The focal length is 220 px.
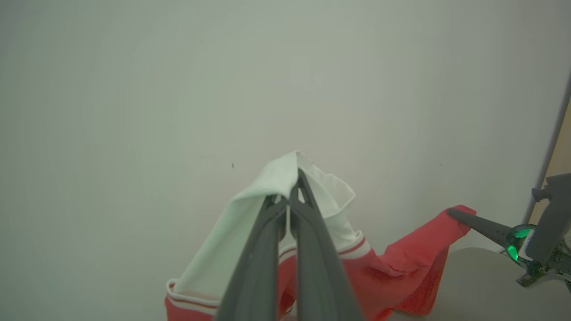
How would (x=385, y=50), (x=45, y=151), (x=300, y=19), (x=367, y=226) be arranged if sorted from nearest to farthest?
1. (x=45, y=151)
2. (x=300, y=19)
3. (x=385, y=50)
4. (x=367, y=226)

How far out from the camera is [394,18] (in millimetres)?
437

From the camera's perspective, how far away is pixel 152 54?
0.894 ft

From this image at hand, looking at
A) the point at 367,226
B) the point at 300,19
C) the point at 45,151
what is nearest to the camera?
the point at 45,151

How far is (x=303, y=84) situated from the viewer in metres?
0.368

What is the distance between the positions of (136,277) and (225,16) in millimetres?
421

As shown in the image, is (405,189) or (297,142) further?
(405,189)

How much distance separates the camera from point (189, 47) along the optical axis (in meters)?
0.293

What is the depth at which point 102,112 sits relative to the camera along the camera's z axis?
262 mm

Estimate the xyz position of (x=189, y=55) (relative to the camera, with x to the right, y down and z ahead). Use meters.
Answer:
(-0.130, -0.158, 0.292)

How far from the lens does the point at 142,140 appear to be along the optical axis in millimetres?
286

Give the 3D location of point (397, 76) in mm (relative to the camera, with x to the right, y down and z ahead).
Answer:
(239, -201, 456)

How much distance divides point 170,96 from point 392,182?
0.478 m

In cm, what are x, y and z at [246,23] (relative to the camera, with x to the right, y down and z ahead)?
(-6.2, -23.7, 34.4)

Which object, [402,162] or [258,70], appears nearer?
[258,70]

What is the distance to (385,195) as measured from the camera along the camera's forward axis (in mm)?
504

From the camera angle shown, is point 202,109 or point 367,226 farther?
point 367,226

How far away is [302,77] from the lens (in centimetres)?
36.6

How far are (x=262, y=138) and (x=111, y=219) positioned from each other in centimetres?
24.1

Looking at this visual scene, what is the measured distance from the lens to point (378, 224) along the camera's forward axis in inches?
20.16

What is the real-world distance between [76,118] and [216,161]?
0.175m

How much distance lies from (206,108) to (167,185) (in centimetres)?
12.4

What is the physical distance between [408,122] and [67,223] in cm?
63.1
